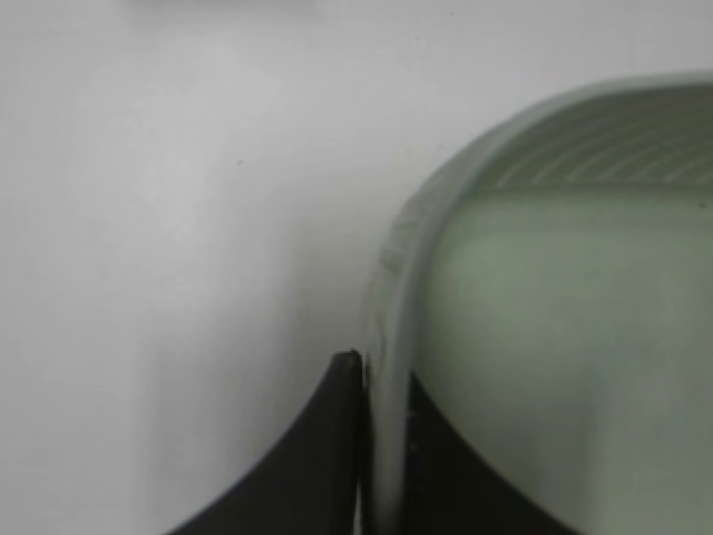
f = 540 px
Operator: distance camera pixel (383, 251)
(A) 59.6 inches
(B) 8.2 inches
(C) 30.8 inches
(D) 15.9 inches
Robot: (B)
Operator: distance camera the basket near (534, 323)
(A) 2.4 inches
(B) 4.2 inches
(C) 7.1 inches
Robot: (C)
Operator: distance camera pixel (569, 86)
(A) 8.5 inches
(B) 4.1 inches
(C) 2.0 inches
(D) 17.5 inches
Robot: (A)
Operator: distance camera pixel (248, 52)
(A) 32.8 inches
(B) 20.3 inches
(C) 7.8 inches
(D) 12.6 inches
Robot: (C)
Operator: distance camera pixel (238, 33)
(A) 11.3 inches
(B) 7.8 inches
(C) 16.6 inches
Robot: (B)
